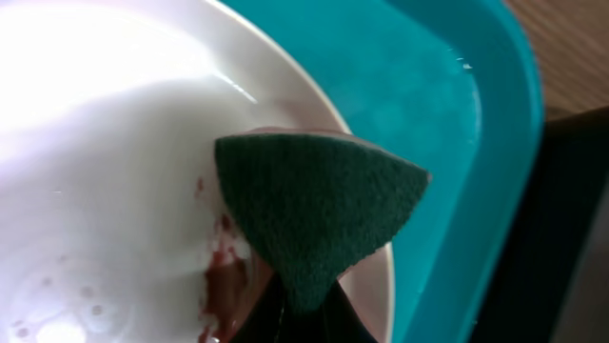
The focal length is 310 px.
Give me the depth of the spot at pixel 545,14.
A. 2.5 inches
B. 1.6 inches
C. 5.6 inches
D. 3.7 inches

C

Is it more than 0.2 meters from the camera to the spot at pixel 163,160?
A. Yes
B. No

B

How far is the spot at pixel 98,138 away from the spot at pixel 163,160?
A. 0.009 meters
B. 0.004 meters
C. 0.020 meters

C

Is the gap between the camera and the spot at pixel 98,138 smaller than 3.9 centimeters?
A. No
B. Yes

A

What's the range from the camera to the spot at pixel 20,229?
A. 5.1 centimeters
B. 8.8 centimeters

B

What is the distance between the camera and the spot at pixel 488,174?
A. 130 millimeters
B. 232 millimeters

A

